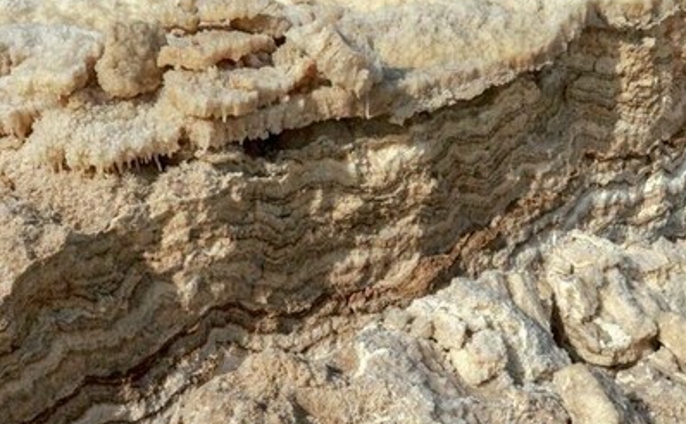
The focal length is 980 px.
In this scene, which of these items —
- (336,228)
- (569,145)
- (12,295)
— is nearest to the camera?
(12,295)

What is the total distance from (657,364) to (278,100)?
1.73 m

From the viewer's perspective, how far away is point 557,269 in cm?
377

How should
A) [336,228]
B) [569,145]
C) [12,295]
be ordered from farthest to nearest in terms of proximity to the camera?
[569,145] → [336,228] → [12,295]

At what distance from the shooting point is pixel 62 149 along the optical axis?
2817 millimetres

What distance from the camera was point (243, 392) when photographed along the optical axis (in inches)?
118

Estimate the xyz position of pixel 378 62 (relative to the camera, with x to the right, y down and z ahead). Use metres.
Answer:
(0.12, -0.48, 3.17)

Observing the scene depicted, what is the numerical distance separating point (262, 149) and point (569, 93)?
1.45 meters

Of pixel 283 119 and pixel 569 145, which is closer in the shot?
pixel 283 119

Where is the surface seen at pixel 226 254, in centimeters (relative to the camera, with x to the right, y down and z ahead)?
(-35, 13, 300)

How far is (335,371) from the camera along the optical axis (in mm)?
3180

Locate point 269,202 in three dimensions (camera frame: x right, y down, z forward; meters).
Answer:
(-0.22, -0.03, 3.08)

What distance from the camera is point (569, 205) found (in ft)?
13.0

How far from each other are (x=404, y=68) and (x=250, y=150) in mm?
597

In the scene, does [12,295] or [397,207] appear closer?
[12,295]

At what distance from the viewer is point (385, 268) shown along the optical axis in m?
3.39

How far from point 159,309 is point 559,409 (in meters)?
1.30

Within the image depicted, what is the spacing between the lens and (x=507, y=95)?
3532 mm

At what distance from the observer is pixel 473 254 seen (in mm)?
3623

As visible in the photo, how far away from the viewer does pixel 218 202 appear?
9.58 feet

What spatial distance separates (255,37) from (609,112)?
5.51ft

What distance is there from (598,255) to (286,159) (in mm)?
1444

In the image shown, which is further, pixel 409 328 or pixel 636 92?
pixel 636 92
